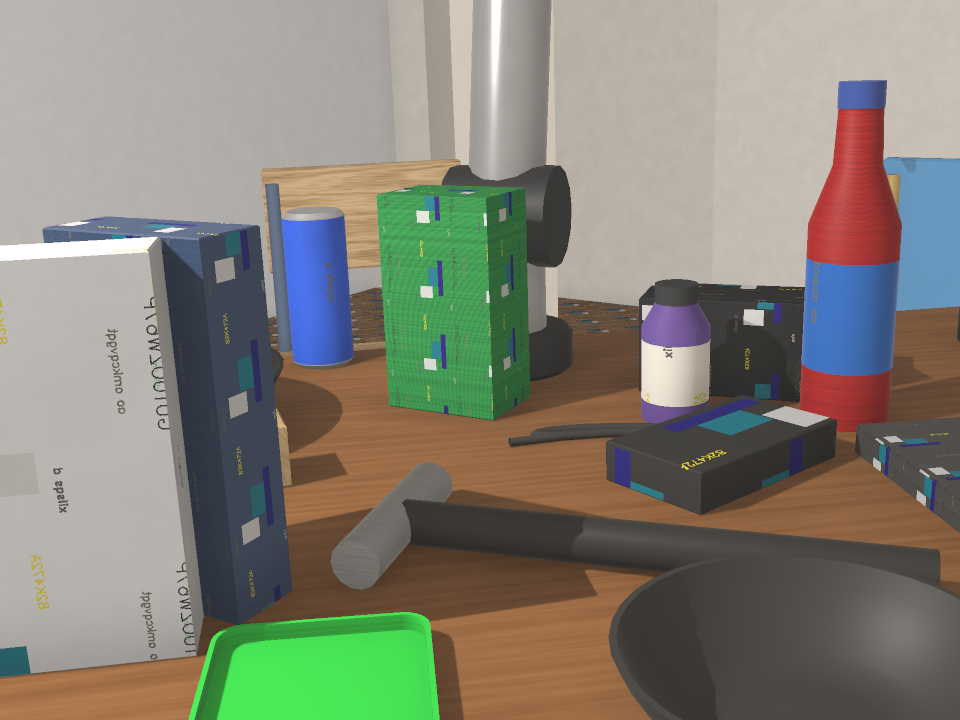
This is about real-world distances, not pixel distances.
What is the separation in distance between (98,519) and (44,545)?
25mm

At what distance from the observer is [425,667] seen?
0.470m

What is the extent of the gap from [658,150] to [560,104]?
49.9cm

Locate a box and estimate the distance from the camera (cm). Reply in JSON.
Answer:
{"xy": [720, 452], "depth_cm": 64.1}

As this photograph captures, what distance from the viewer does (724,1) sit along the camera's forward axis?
4141 millimetres

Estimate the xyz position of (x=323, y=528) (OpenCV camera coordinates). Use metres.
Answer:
(-0.089, 0.096, 0.620)

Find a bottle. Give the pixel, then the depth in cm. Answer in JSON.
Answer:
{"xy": [852, 271], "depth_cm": 71.4}

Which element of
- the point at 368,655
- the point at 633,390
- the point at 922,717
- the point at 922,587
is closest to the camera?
the point at 922,717

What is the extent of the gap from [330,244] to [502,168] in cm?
16.1

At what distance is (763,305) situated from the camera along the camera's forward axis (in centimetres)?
79.8

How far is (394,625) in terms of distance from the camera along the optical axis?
1.641 ft

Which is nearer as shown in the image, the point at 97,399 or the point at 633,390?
the point at 97,399

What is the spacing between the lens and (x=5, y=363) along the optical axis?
1.456 ft

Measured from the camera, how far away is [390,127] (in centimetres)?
519.2

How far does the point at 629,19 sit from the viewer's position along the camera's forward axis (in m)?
4.383

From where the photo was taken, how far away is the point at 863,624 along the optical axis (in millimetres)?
456

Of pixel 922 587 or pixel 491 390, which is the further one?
pixel 491 390

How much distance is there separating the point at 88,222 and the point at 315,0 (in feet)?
14.592

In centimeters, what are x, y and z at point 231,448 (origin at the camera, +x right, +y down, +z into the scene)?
(-11.3, 4.0, 49.7)
